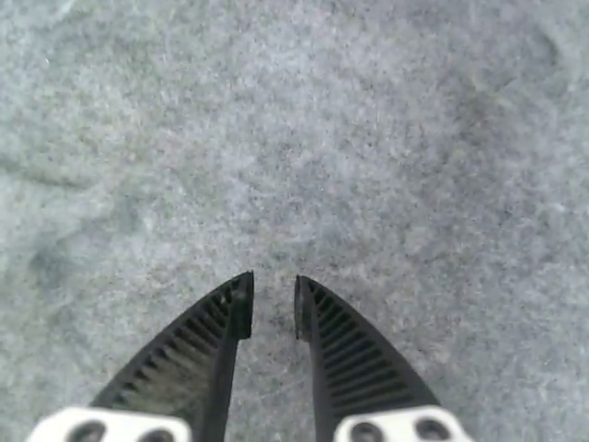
**For this image, determine the depth of pixel (51, 49). [centimeters] A rough figure will do.**
14

**How far does the camera sit from pixel (255, 309) in centimeters? A rough figure will do.**
14

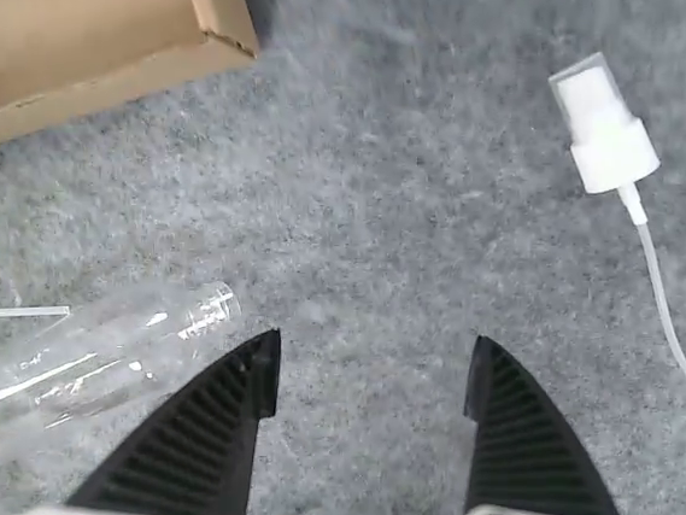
**For this image, determine the depth of pixel (586, 104). [centimeters] A rough figure will do.**
19

**How far does the camera sit from pixel (141, 403) in centimeters? A rough figure will do.**
23

